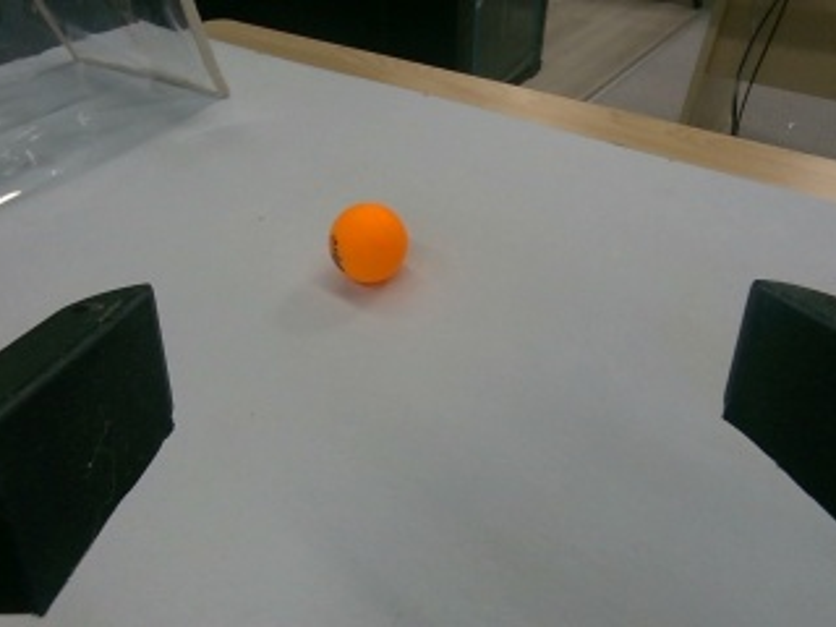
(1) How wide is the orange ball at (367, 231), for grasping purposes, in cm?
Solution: 3.8
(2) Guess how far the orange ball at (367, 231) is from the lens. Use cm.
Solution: 27.4
